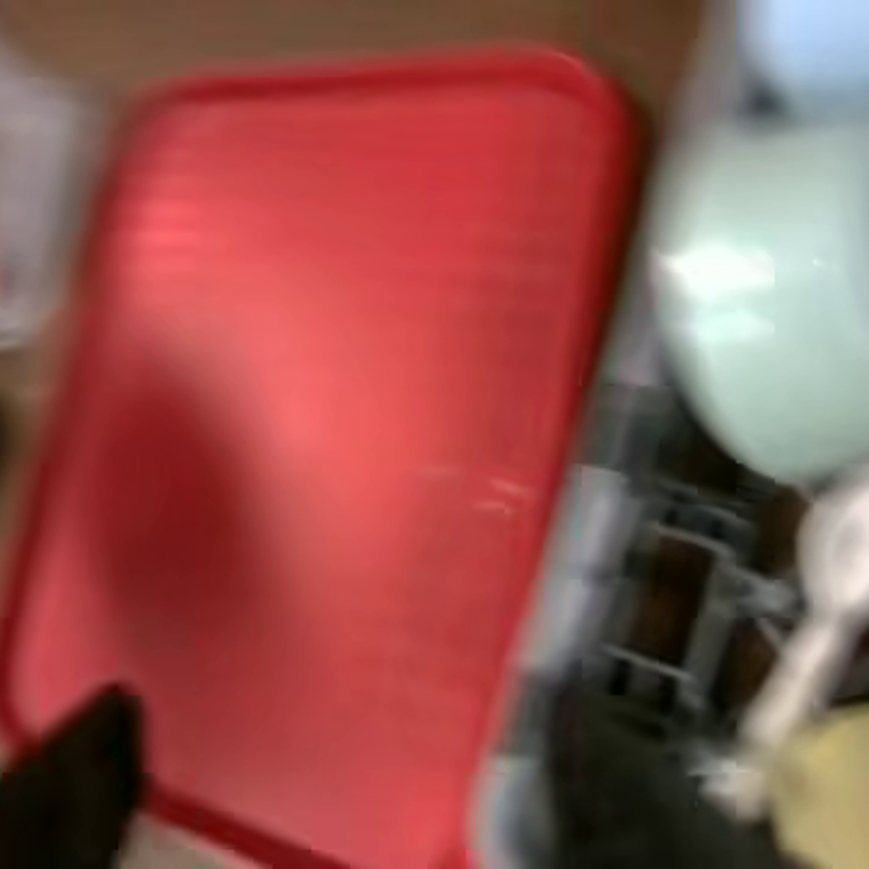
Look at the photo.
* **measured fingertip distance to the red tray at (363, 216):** 356 millimeters
